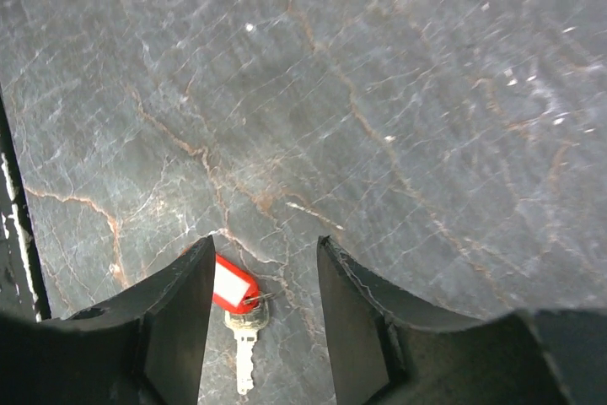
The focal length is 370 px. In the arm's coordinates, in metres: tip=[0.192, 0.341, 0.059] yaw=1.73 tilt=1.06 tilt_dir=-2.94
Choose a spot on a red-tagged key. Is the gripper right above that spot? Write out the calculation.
Red-tagged key: pixel (235, 284)
Spot straight below the gripper: (273, 249)
Gap right in the image ≈ -0.019 m
Gap up in the image ≈ -0.019 m
Image right, in the arm's axes = (cos(yaw), sin(yaw)) = (cos(1.73), sin(1.73)) = (-0.159, 0.987)
Image up, in the arm's axes = (-sin(yaw), cos(yaw)) = (-0.987, -0.159)
Move = gap right * image right + gap up * image up = -0.019 * (-0.159, 0.987) + (-0.019) * (-0.987, -0.159) = (0.022, -0.016) m
Target = tip + move = (0.192, 0.341) + (0.022, -0.016) = (0.214, 0.325) m
Length of the move = sqrt(0.022^2 + (-0.016)^2) = 0.027 m
Lined up (within 0.02 m)? 0.027 >= 0.02, so no
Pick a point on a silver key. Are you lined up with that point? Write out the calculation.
Silver key: pixel (245, 324)
Spot straight below the gripper: (273, 249)
Gap right in the image ≈ -0.014 m
Gap up in the image ≈ -0.039 m
Image right, in the arm's axes = (cos(yaw), sin(yaw)) = (cos(1.73), sin(1.73)) = (-0.159, 0.987)
Image up, in the arm's axes = (-sin(yaw), cos(yaw)) = (-0.987, -0.159)
Move = gap right * image right + gap up * image up = -0.014 * (-0.159, 0.987) + (-0.039) * (-0.987, -0.159) = (0.041, -0.008) m
Target = tip + move = (0.192, 0.341) + (0.041, -0.008) = (0.233, 0.333) m
Length of the move = sqrt(0.041^2 + (-0.008)^2) = 0.042 m
Lined up (within 0.02 m)? 0.042 >= 0.02, so no
